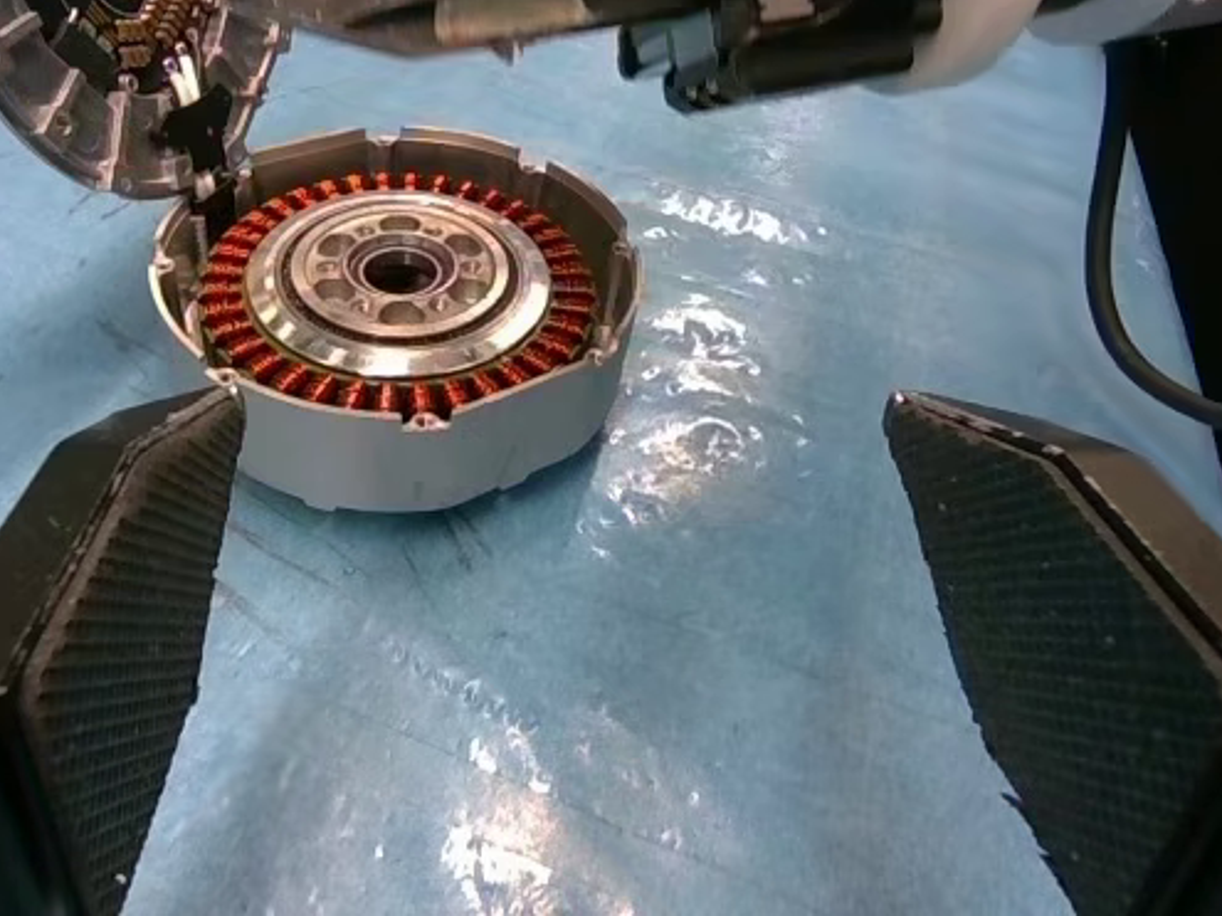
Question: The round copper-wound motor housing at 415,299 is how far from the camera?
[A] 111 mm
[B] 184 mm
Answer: [B] 184 mm

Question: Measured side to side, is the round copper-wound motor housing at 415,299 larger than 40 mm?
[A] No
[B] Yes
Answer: [B] Yes

